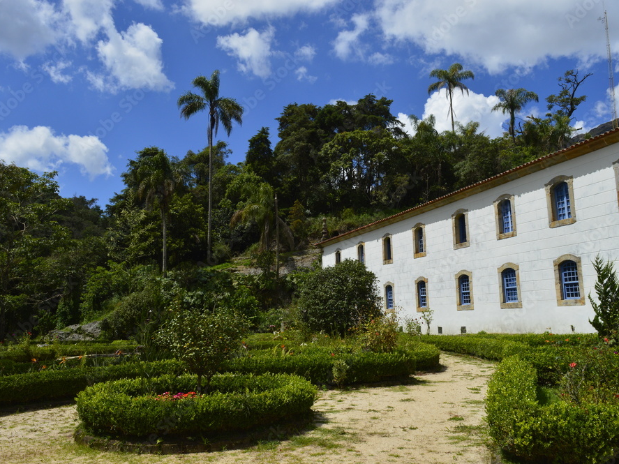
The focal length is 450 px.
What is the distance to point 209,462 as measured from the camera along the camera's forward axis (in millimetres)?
5768

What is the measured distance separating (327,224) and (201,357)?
1247 inches

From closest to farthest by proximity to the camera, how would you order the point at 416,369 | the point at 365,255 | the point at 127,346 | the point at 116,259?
1. the point at 416,369
2. the point at 127,346
3. the point at 365,255
4. the point at 116,259

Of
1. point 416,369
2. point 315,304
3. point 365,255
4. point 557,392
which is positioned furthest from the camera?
point 365,255

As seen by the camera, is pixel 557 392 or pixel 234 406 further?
pixel 557 392

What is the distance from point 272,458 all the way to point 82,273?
101 ft

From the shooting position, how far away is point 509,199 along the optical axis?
58.6 ft

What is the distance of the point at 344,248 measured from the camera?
3051cm

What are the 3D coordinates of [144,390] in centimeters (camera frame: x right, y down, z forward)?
(-302, 290, 811)

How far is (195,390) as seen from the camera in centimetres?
844

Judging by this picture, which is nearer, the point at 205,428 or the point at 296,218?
the point at 205,428

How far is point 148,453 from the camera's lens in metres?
6.20

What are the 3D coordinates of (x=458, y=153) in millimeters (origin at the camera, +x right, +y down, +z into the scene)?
(15123, -7931, 45384)

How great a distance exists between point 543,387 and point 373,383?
12.4 feet

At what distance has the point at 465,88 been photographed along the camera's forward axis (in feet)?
150

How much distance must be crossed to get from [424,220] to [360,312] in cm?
573

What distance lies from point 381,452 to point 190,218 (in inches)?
1284

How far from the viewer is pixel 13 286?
90.2ft

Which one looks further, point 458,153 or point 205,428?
point 458,153

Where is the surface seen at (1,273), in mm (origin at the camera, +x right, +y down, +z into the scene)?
(-16762, 2238, 23957)

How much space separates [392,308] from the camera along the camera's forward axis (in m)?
25.2

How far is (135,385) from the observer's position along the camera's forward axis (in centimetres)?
807

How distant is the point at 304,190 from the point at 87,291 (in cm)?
2212
